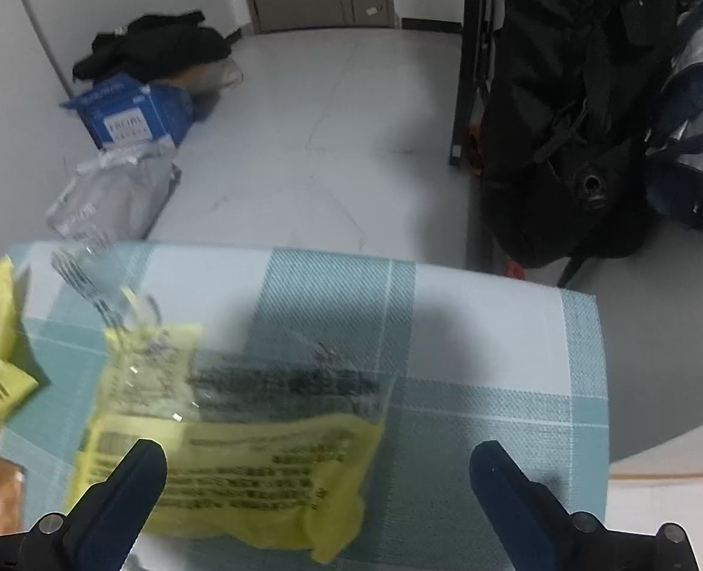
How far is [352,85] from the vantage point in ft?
4.003

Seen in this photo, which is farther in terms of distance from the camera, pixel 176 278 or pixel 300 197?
pixel 300 197

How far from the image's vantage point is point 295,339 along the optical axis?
0.155 meters

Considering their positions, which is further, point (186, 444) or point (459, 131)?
point (459, 131)

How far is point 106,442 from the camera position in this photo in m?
0.117

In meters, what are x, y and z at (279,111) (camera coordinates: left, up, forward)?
(0.226, 0.591, 1.130)

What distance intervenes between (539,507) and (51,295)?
0.271 meters

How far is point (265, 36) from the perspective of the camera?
70.85 inches

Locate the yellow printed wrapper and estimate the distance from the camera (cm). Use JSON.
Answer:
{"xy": [228, 460], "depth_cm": 11.2}

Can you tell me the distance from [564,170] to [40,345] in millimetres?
360

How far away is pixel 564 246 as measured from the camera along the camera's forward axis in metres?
0.279

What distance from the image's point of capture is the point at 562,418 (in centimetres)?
12.6

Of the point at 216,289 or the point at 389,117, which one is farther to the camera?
the point at 389,117

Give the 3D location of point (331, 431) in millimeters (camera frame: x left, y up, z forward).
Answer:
(6, -49, 118)

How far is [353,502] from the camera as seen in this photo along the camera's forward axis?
10.5 centimetres

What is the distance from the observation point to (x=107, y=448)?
116mm

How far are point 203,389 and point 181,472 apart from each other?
38 mm

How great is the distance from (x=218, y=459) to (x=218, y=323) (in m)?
0.067
